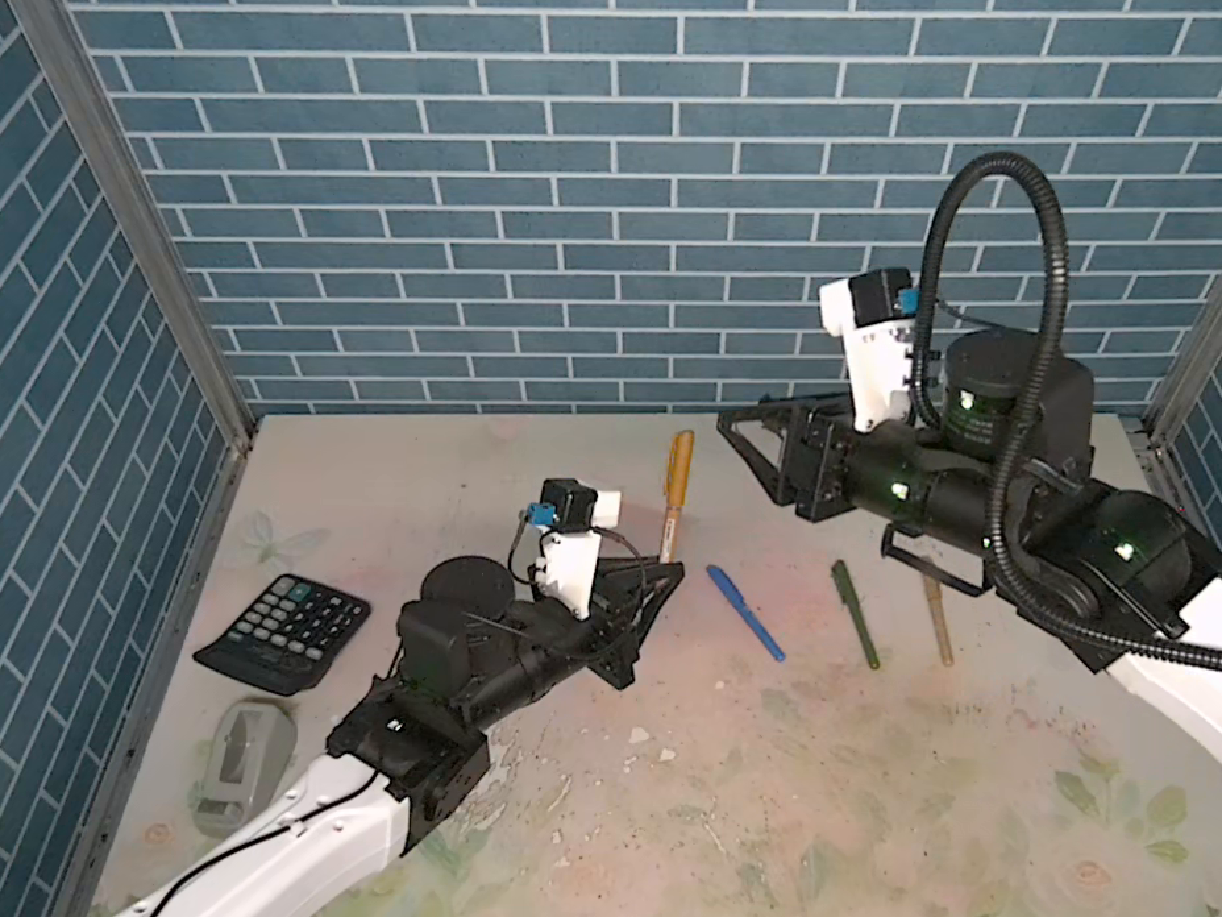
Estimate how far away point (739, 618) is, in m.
1.058
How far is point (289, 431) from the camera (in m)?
1.234
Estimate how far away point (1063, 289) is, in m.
0.415
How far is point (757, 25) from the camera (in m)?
0.889
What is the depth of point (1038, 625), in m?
0.494
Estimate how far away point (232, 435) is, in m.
1.254
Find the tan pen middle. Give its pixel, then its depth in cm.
(931, 576), 55.0 cm
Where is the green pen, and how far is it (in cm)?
(844, 584), 107.3 cm
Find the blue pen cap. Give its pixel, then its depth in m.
(723, 583), 1.078 m
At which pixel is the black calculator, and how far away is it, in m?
(287, 639), 1.007 m
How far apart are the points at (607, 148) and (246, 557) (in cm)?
60.5
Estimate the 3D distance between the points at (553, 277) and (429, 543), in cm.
33.6
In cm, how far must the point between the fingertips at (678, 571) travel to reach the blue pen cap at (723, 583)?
33.7
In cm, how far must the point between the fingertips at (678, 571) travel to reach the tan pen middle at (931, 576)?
24.2
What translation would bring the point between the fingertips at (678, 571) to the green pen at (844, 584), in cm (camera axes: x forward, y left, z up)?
32.6, -18.8, -3.5
